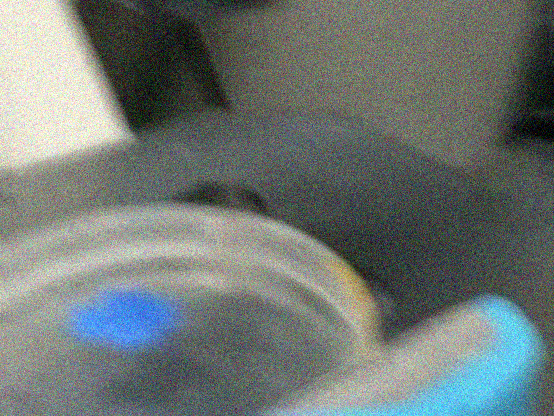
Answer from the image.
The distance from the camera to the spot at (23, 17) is 13.6 in.
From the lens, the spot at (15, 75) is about 13.3 in away.
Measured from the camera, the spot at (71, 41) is 13.8 in away.
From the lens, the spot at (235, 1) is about 8.0 in away.
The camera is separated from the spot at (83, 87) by 13.7 in.
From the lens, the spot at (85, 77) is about 13.8 in away.
